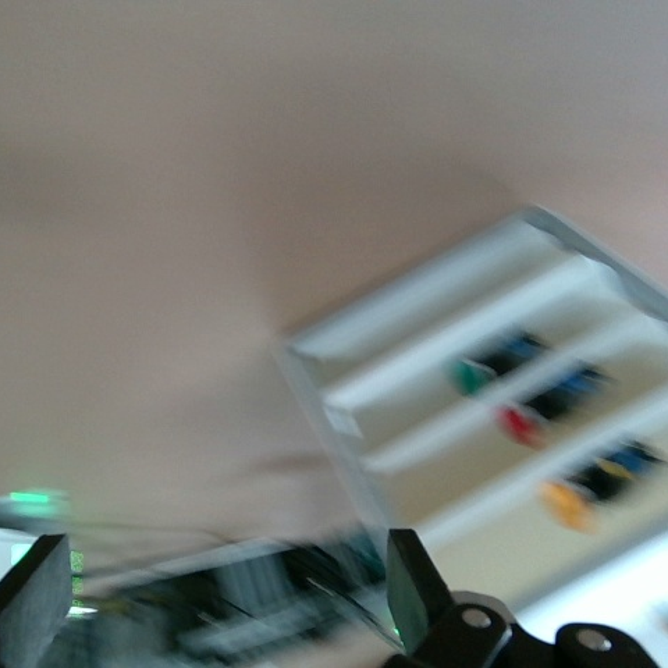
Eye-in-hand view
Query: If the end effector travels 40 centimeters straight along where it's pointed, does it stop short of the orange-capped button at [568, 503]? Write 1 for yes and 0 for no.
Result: 0
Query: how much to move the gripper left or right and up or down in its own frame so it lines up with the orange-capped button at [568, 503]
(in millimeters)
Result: Right by 224 millimeters, then down by 71 millimeters.
